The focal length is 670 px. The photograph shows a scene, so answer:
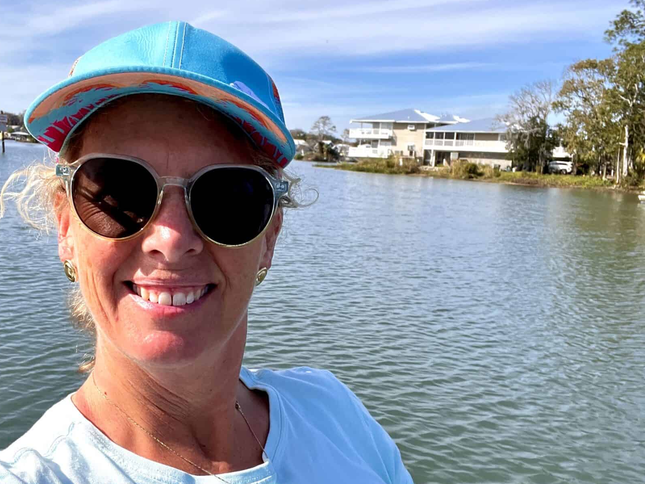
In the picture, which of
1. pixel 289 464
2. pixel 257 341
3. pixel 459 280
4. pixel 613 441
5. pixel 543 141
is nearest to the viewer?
pixel 289 464

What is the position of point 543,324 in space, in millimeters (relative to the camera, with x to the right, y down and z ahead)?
(4156, 1577, 12909)

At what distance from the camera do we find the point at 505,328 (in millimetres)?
12460

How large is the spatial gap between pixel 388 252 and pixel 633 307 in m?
7.81

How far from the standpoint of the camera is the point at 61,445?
134cm

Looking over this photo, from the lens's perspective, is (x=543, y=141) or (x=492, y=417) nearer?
(x=492, y=417)

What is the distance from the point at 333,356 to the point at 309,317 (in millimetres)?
2185

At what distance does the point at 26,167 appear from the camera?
6.79 feet

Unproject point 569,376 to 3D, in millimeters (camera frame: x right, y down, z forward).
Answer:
(3601, 1984, 9989)

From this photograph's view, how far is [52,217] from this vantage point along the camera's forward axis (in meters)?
1.89

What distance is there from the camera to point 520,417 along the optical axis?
840cm

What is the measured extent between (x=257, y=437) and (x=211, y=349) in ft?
1.04

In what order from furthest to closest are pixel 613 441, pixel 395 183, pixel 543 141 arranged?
1. pixel 543 141
2. pixel 395 183
3. pixel 613 441

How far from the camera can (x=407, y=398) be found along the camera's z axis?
28.4 feet

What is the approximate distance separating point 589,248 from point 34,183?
2380cm

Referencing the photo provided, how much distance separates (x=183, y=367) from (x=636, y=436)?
790cm

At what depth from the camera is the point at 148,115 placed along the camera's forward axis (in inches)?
59.1

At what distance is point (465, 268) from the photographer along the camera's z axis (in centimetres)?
1873

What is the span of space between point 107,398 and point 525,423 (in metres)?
7.55

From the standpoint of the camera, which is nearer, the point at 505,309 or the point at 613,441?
the point at 613,441

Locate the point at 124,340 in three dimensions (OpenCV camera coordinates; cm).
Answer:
(-46, 23, 152)

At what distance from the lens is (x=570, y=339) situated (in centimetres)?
1198
